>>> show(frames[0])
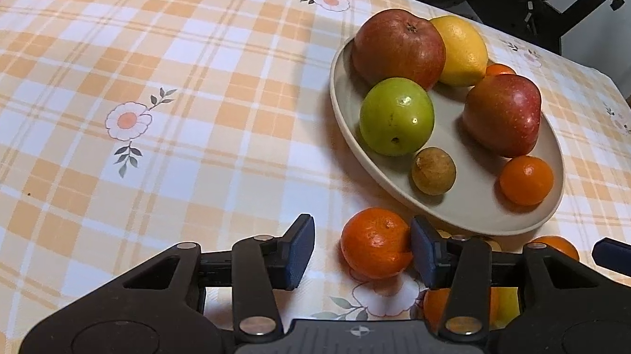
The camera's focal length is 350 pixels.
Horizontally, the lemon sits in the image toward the right.
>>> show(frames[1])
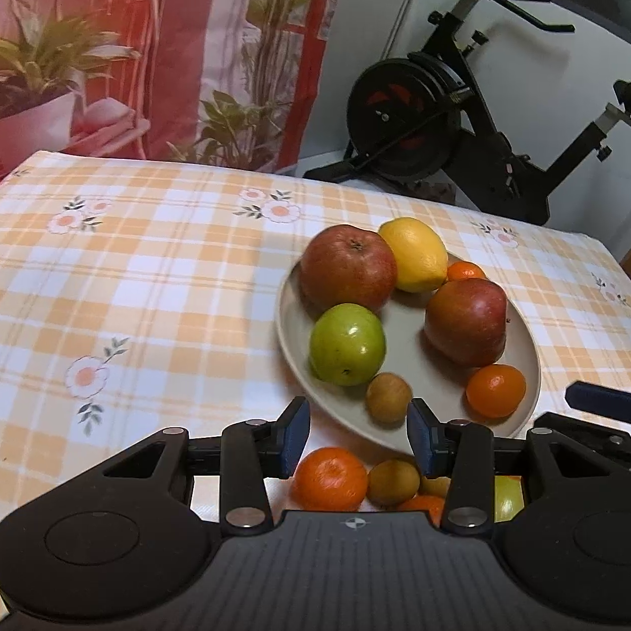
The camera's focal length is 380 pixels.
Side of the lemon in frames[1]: right.
